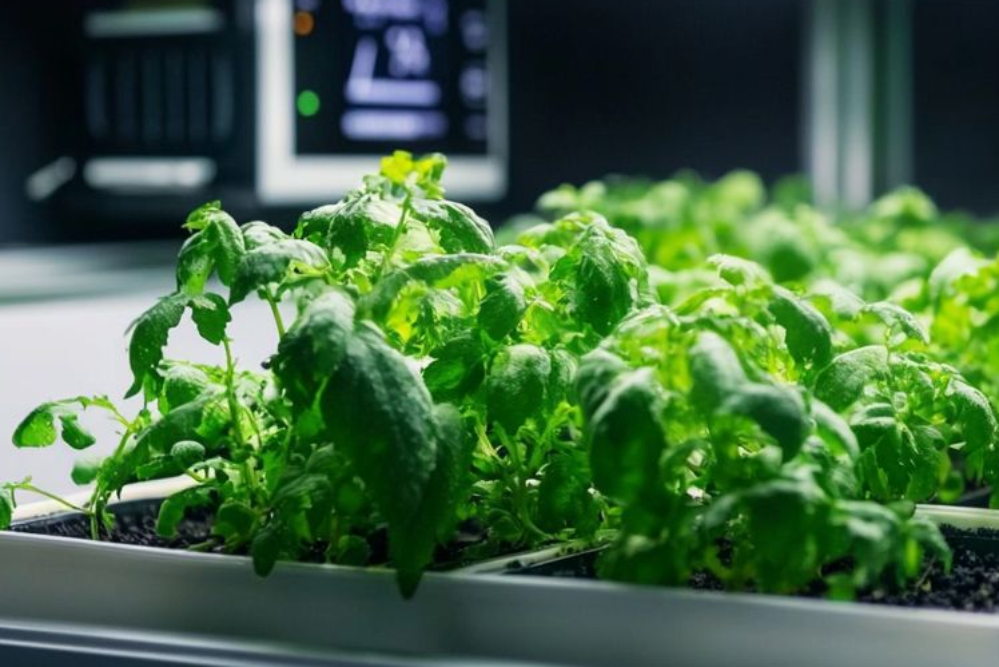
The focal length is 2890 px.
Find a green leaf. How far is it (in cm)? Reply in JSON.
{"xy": [393, 445], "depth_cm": 79.1}
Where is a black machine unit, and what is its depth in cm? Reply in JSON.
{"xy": [291, 63], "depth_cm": 142.6}
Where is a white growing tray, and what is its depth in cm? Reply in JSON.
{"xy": [536, 612], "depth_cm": 78.7}
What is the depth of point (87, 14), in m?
1.453
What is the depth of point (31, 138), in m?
1.432
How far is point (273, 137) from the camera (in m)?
1.415
